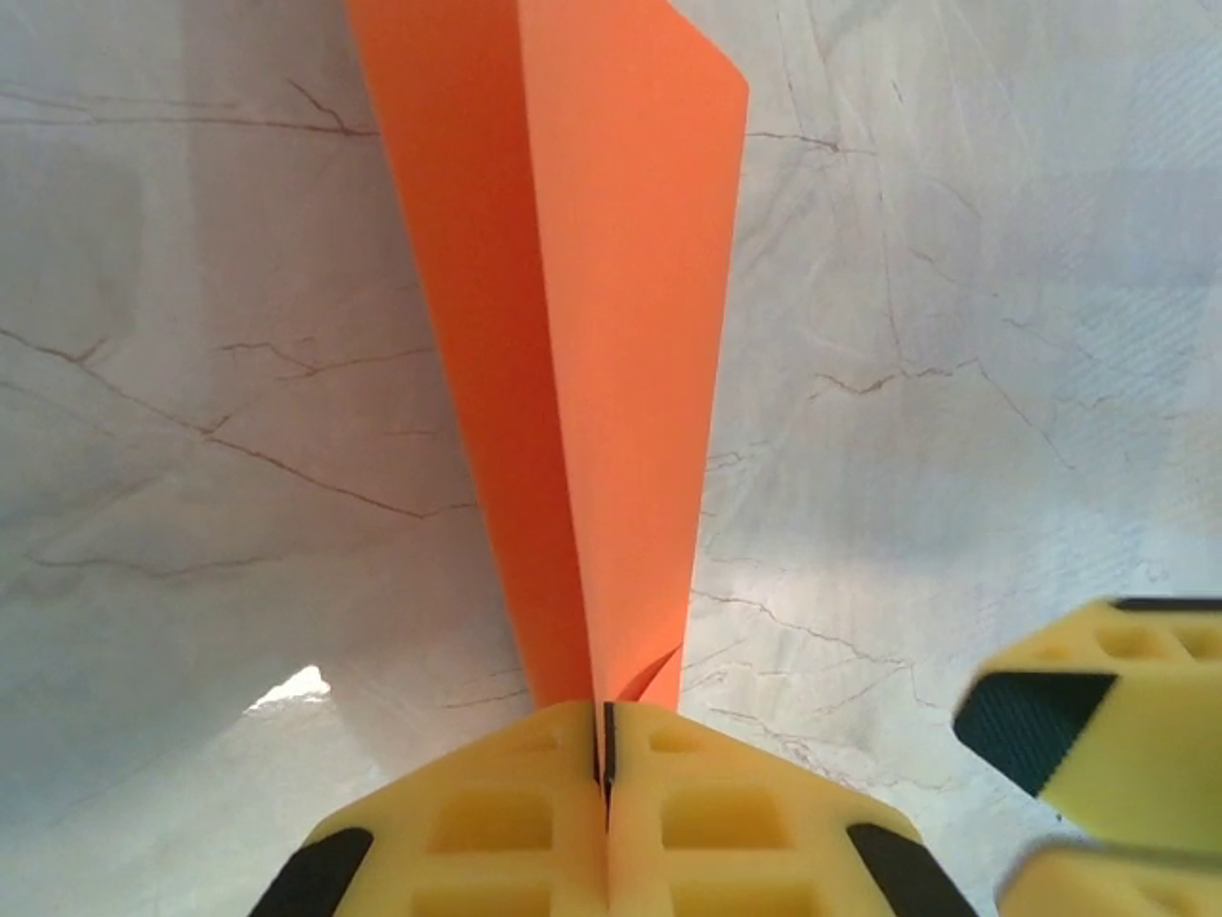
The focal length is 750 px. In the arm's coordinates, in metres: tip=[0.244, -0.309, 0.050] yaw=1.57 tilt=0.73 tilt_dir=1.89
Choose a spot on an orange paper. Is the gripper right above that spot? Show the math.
Orange paper: at (562, 134)
Where the gripper would land: (469, 648)
Gap right in the picture ≈ 0.017 m
Gap up in the picture ≈ 0.076 m
Picture right, in the arm's axes = (cos(yaw), sin(yaw)) = (cos(1.57), sin(1.57)) = (0.001, 1.000)
Picture up, in the arm's axes = (-sin(yaw), cos(yaw)) = (-1.000, 0.001)
Move = gap right × picture right + gap up × picture up = 0.017 × (0.001, 1.000) + 0.076 × (-1.000, 0.001) = (-0.076, 0.017) m
New position = tip + move = (0.244, -0.309) + (-0.076, 0.017) = (0.168, -0.292) m
Length of the move = √((-0.076)² + 0.017²) = 0.078 m
Lined up (within 0.02 m)? 0.078 ≥ 0.02, so no
